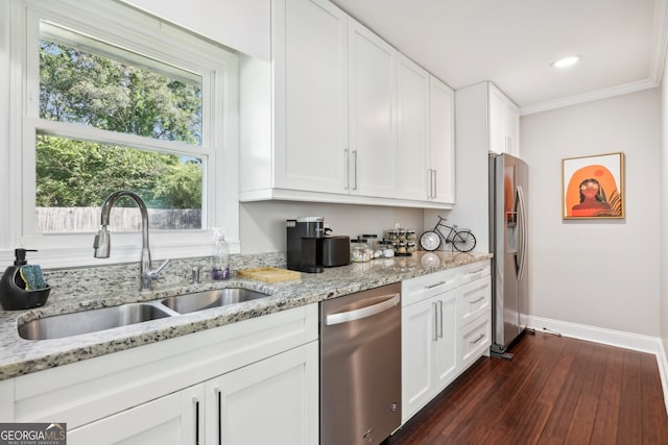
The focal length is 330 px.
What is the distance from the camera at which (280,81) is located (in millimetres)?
1652

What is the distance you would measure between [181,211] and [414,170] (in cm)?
172

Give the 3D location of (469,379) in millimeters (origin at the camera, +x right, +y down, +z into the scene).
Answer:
(998, 1164, 2457)

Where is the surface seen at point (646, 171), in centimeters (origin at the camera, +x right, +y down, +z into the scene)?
(281, -46, 299)

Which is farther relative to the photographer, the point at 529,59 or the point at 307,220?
the point at 529,59

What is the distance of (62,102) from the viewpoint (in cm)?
132

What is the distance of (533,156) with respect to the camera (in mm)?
3605

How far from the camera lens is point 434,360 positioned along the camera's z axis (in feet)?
6.77

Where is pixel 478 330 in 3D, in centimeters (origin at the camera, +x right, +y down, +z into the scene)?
(115, 87, 266)

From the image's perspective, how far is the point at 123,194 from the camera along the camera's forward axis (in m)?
1.29

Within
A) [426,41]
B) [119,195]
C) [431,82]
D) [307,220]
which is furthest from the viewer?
[431,82]

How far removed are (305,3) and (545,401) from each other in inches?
111

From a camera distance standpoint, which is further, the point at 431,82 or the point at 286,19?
the point at 431,82

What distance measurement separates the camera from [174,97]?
1.67 m

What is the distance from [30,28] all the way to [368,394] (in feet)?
6.68

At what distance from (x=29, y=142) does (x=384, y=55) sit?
1.99 m

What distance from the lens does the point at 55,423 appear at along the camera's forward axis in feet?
2.46

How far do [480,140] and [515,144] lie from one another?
799mm

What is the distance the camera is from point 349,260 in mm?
2170

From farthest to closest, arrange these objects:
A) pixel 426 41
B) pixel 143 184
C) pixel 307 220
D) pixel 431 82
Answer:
1. pixel 431 82
2. pixel 426 41
3. pixel 307 220
4. pixel 143 184

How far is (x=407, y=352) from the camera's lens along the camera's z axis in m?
1.83

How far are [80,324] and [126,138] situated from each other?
0.80 metres
